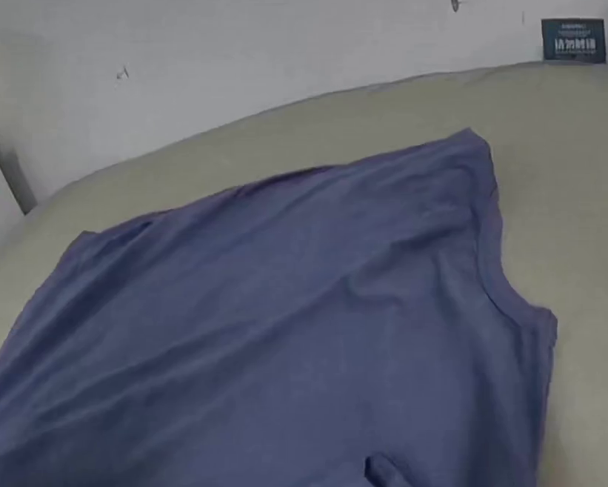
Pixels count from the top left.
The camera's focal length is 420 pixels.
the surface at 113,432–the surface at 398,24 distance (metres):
1.077
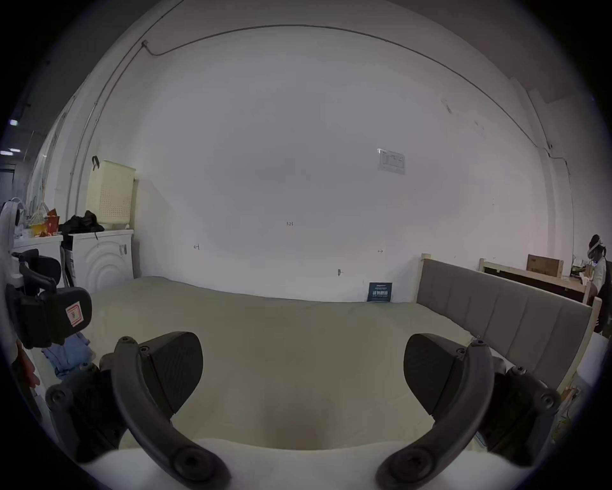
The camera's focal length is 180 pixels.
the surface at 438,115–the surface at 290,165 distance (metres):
1.470
